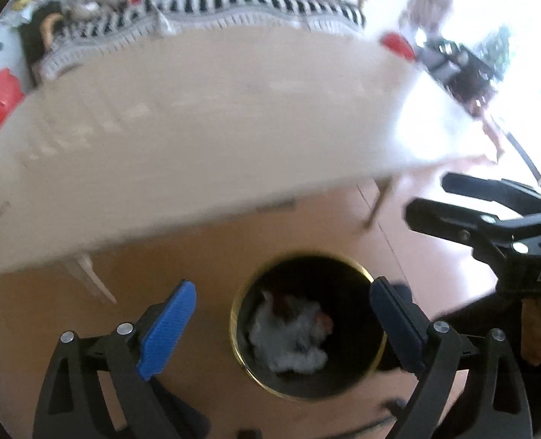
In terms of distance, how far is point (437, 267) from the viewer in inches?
26.23

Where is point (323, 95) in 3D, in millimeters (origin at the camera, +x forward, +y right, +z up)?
(285, 73, 174)

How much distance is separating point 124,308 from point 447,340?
67.4 centimetres

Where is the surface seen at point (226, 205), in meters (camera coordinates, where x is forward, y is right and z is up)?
(0.181, -0.035, 0.011)

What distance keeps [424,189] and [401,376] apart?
2.498 ft

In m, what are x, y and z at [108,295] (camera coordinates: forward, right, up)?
(0.449, -0.404, -0.189)

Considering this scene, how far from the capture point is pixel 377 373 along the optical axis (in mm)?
486

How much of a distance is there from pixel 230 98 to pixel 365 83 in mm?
250

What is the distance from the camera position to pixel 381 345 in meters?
0.300

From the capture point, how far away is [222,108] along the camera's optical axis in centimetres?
24.3

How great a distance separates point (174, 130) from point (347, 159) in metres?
0.184

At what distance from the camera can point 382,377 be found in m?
0.480

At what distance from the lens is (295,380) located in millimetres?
380

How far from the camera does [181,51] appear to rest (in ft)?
1.092

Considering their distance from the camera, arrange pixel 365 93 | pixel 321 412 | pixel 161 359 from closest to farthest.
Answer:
pixel 161 359, pixel 365 93, pixel 321 412

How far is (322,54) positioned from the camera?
380 millimetres

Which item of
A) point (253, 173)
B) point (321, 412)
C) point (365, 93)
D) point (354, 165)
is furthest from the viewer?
point (321, 412)

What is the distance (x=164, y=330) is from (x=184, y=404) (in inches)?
21.19

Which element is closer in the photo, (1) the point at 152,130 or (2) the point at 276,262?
(1) the point at 152,130

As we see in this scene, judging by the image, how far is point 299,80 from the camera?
300 mm

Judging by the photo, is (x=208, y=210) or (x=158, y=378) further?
(x=158, y=378)

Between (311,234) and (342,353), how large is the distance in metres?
0.364

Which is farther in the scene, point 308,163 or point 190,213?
point 308,163
